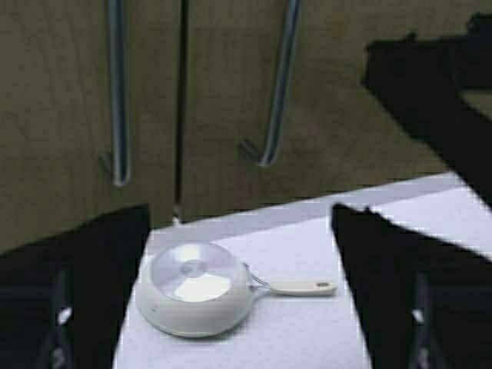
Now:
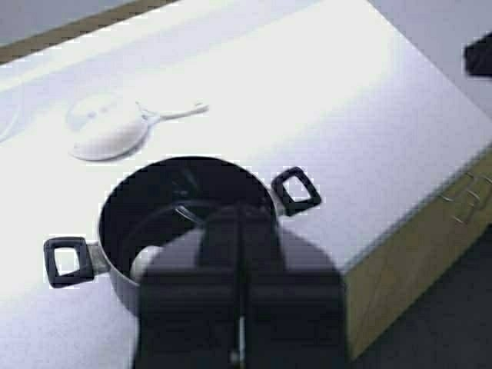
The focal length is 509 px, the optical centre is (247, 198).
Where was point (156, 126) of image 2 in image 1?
[262, 302]
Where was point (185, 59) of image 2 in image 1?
[312, 219]
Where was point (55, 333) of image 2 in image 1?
out of view
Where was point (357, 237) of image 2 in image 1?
out of view
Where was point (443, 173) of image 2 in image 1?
out of view
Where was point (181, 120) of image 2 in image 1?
[297, 301]
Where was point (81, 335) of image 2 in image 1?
out of view
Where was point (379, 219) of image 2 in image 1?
out of view
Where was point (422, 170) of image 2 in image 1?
out of view
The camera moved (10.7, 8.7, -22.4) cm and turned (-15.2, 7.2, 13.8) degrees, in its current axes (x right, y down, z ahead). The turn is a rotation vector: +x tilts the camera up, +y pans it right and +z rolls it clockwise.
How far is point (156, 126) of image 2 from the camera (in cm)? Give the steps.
In image 1: (262, 302)
Lens distortion: small
With the camera's turn undone = (262, 302) rotated by (15.2, -7.2, -13.8) degrees = (206, 168)
Disparity in x = 206 - 156 = 50 px
Pixels from centre = 206 - 247 = -41 px
Depth = (focal length * move right - pixels from centre * move ahead) / disparity = (509 * 10.7 - (-41) * (-22.4)) / 50 = (5446.3 - 918.4) / 50 = 4527.9 / 50 = 90.6 cm
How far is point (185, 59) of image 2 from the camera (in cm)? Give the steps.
In image 1: (312, 219)
Lens distortion: small
With the camera's turn undone = (312, 219) rotated by (15.2, -7.2, -13.8) degrees = (235, 75)
Disparity in x = 235 - 185 = 50 px
Pixels from centre = 235 - 247 = -12 px
Depth = (focal length * move right - pixels from centre * move ahead) / disparity = (509 * 10.7 - (-12) * (-22.4)) / 50 = (5446.3 - 268.8) / 50 = 5177.5 / 50 = 103.5 cm
